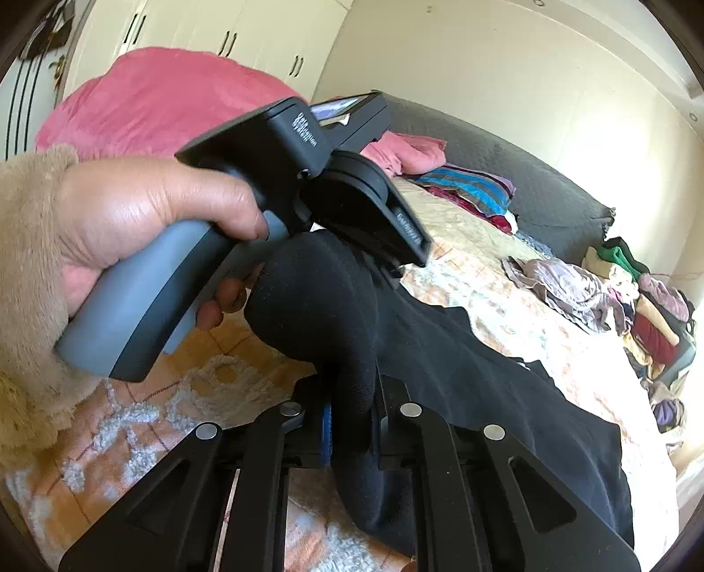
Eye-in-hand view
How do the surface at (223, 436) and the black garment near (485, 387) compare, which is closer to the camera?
surface at (223, 436)

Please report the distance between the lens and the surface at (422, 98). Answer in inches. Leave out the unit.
71.8

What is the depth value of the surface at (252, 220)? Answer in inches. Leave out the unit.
4.1

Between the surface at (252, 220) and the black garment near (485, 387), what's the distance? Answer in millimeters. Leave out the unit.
199

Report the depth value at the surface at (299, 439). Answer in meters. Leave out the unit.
0.068

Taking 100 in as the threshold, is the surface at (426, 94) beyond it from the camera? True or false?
False

